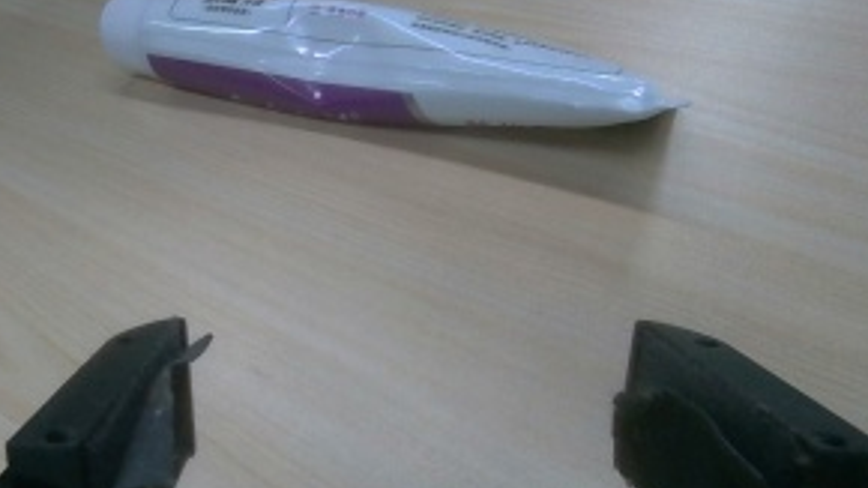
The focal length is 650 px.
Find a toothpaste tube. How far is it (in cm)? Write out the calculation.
Location: (348, 61)
Endpoints: (382, 125), (397, 9)
Size in pixels = sqrt((397 - 382)**2 + (125 - 9)**2) = 117 px
Real size ~ 3.5 cm
Depth = focal length * real size / size in pixels = 650 * 3.5 / 117 = 19.4 cm
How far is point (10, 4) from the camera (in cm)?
30.6
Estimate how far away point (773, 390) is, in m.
0.073
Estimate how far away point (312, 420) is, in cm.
15.8
